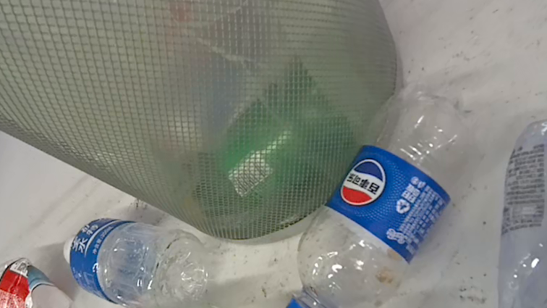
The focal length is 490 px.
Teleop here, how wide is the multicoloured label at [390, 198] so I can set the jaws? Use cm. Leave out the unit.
5.3
